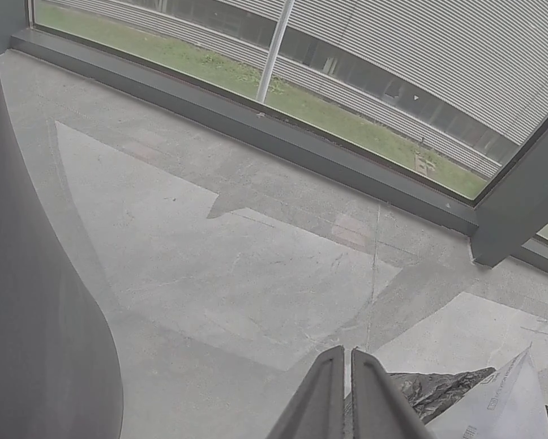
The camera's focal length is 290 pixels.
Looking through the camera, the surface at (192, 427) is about 32cm away.
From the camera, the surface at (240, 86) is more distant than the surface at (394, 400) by 59cm.
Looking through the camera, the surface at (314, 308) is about 45cm away.
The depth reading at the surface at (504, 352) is 44cm.
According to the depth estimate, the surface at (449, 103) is 51cm from the camera.
